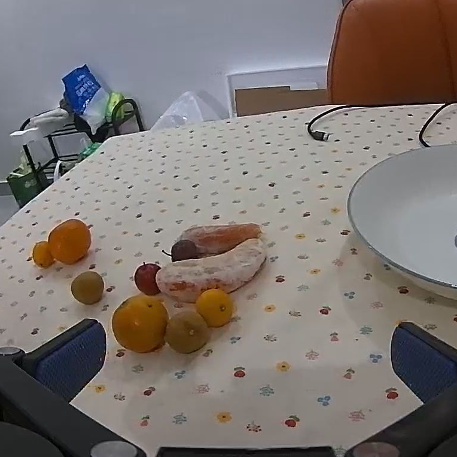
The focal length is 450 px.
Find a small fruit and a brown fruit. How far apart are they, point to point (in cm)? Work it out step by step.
Small fruit: pixel (215, 304), depth ≈ 29.0 cm
Brown fruit: pixel (188, 331), depth ≈ 27.3 cm
Difference across the image ≈ 2.1 cm
Depth difference = 29.0 − 27.3 = 1.7 cm
Distance = √(difference across the image² + depth difference²) = √(2.1² + 1.7²) = 2.7 cm
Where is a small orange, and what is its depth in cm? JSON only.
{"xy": [69, 239], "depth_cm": 38.8}
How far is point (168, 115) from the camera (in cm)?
179.1
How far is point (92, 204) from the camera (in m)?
0.505
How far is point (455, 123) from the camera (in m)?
0.516
